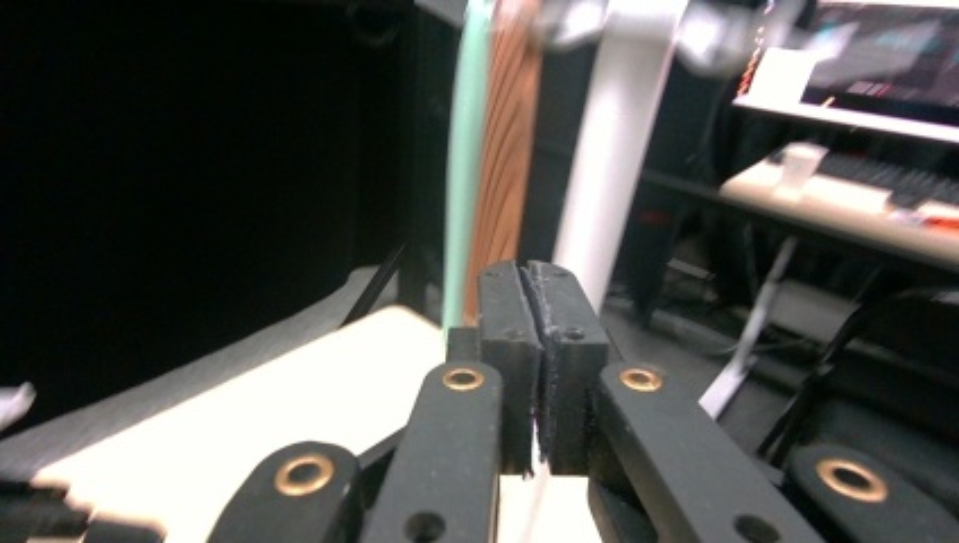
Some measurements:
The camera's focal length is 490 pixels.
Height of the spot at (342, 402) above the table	0.0 in.
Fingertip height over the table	14.0 in.
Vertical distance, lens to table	16.3 in.
